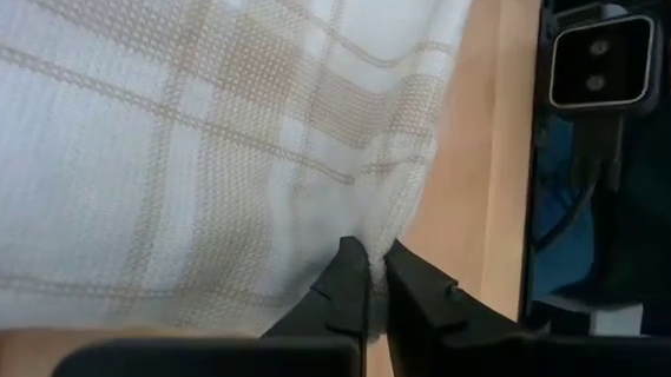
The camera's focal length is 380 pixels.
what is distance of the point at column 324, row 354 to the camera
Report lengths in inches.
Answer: 1.4 in
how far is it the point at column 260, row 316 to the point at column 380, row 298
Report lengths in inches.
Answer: 1.4 in
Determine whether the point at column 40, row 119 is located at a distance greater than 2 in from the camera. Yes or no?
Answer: yes
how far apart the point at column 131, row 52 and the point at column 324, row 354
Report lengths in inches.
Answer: 3.2 in
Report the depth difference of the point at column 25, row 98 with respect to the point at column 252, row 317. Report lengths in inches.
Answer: -1.2 in
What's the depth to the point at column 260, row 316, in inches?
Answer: 4.2 in
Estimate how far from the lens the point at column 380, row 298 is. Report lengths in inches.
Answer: 3.6 in
